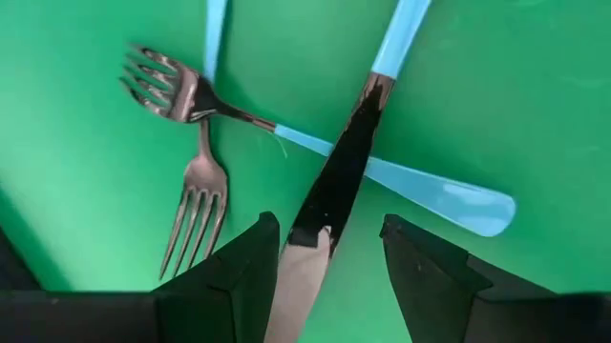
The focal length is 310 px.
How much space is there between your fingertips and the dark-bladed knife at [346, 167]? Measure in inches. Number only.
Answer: 0.9
